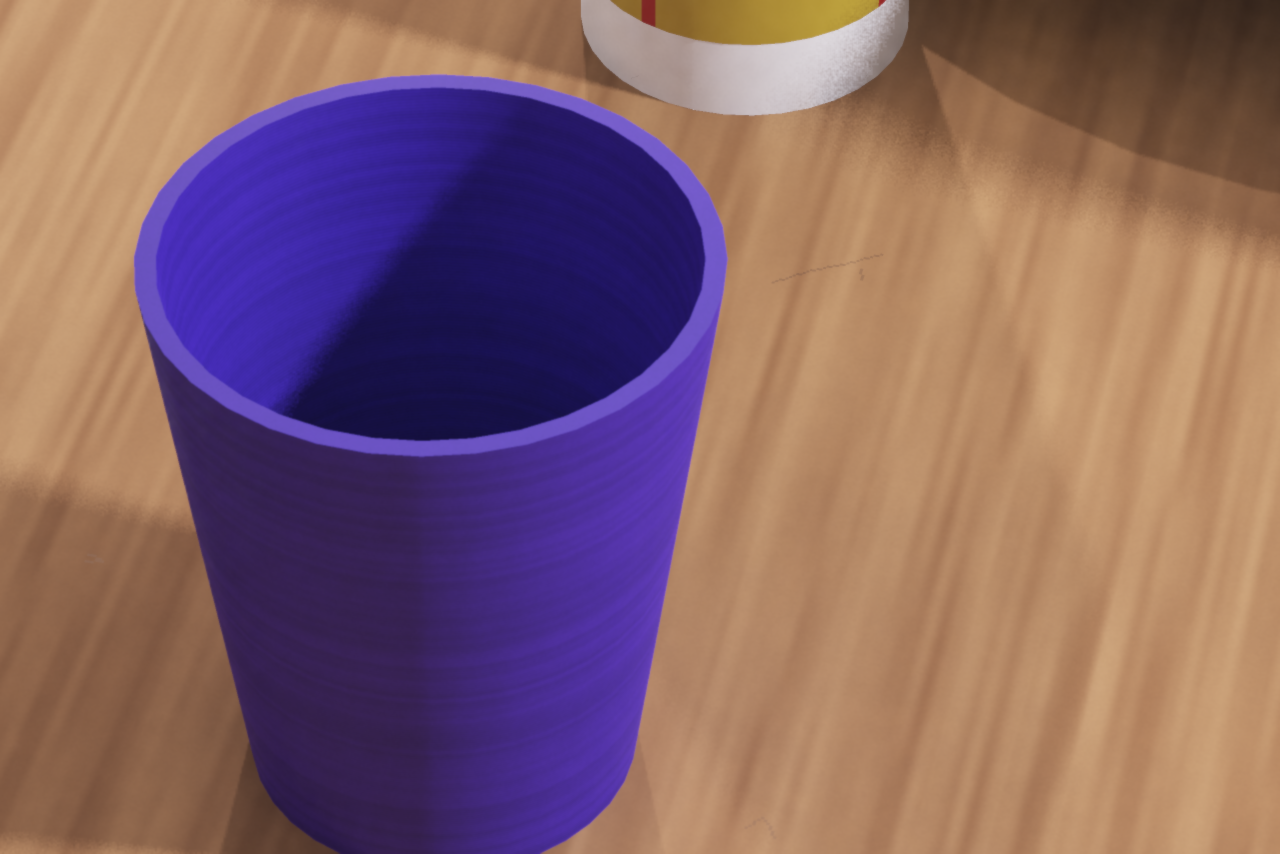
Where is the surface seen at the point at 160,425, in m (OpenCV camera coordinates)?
(-0.076, 0.000, 0.867)

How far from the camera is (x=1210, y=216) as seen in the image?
90.7 cm

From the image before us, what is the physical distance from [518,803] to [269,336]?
76 mm

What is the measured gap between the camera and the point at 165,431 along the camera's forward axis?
866 millimetres

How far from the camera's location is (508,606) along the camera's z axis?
0.75m

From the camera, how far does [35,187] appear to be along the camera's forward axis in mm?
911

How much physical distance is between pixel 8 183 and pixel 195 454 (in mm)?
173

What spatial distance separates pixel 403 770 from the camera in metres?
0.78

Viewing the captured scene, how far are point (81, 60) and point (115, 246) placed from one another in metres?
0.05

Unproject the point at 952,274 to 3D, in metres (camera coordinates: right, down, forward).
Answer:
(0.051, -0.025, 0.896)

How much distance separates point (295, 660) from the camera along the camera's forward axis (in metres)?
0.77

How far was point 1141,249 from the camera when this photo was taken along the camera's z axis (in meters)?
0.90

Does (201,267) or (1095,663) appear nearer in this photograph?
(201,267)

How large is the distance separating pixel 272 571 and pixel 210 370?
40 millimetres

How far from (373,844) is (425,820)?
0.036ft

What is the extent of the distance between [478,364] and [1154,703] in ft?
0.37

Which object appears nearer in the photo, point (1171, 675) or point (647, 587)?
point (647, 587)

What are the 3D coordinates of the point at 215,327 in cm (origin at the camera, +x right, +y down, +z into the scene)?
(-6.0, -1.4, 78.1)

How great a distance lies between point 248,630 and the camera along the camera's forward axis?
30.37 inches

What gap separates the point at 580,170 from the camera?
2.570 ft
